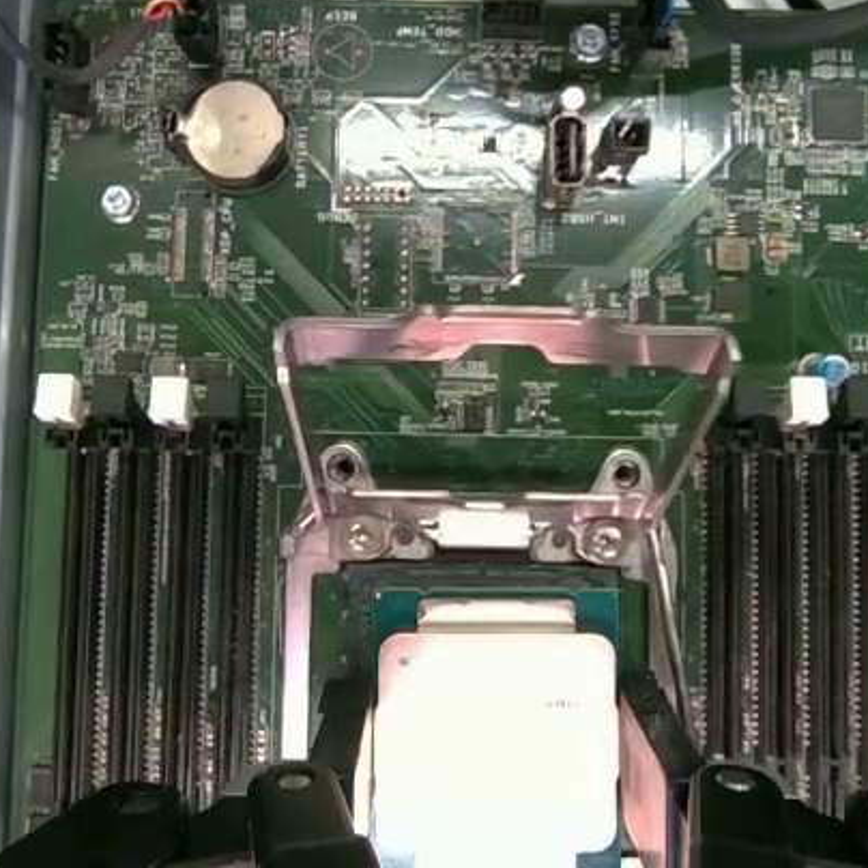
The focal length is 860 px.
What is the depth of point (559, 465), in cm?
16.8
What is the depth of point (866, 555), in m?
0.162
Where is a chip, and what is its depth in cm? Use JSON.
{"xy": [838, 106], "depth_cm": 17.4}
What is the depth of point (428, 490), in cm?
16.7
